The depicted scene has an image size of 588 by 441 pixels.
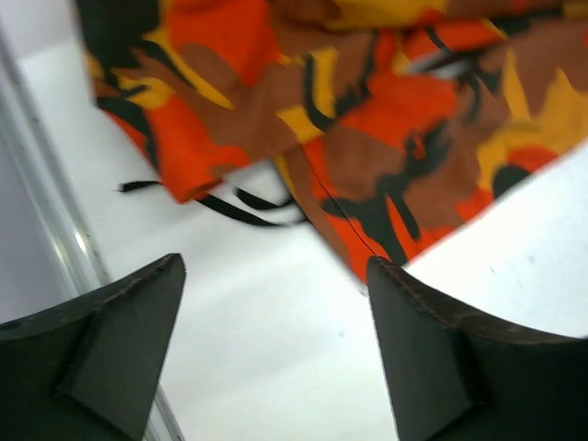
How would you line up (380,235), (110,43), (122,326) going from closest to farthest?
(122,326) → (110,43) → (380,235)

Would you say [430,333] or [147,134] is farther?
[147,134]

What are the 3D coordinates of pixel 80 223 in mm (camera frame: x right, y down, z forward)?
(-168, 0, 291)

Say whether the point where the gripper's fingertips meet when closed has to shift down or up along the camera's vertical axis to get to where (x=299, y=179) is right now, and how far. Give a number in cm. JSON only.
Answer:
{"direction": "up", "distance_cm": 5.0}

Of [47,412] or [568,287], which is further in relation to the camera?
[568,287]

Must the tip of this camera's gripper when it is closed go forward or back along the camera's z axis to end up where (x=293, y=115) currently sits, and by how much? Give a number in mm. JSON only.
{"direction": "forward", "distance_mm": 97}

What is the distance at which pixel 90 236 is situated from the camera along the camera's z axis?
0.953 ft

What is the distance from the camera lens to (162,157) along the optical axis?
0.751ft

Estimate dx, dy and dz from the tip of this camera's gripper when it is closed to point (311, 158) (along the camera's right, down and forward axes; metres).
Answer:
(0.023, -0.064, 0.112)

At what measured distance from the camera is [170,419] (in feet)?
0.989

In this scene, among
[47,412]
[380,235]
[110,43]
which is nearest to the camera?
[47,412]

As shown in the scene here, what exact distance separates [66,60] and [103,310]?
26.7 cm

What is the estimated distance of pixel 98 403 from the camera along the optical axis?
87 millimetres

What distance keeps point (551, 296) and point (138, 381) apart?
13.01 inches

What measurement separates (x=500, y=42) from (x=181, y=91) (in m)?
0.228

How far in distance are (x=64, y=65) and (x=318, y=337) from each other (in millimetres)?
293

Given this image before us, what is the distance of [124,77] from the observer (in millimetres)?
240

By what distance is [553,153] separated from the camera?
0.284m

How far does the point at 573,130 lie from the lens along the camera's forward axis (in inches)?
11.06

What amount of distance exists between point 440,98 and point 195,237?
0.684ft

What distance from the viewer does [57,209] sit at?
0.971 ft

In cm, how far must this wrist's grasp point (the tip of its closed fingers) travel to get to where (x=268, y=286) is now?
14.7

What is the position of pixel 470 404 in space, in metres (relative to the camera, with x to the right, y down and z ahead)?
(0.034, 0.033, 0.065)

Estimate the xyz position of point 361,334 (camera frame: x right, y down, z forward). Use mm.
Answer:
(62, 92, 298)

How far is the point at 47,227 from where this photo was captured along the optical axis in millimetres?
306

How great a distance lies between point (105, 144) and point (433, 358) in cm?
28.1

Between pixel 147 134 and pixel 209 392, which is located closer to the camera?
pixel 147 134
